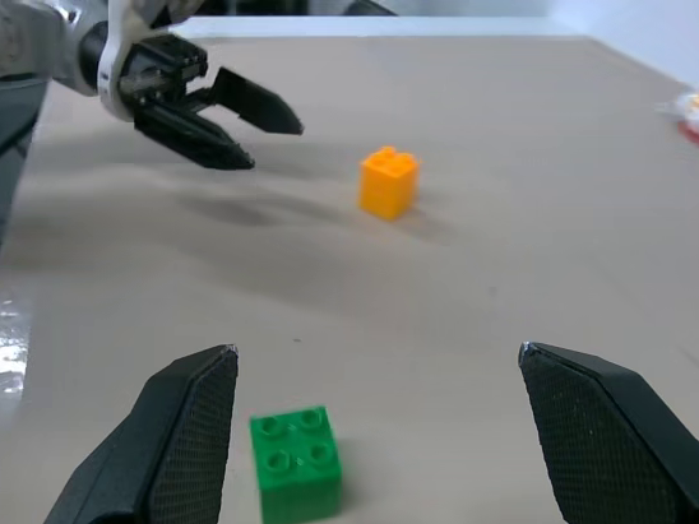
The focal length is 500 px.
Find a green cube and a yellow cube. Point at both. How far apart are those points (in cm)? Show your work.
Green cube: pixel (294, 443), depth: about 19.4 cm
Yellow cube: pixel (387, 171), depth: about 35.3 cm
Difference across the image: about 15.7 cm
Depth difference = 35.3 - 19.4 = 15.9 cm
Distance = sqrt(difference across the image^2 + depth difference^2) = sqrt(15.7^2 + 15.9^2) = 22.3 cm
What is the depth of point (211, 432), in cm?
8.3
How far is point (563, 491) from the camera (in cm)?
8.4
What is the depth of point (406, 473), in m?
0.215
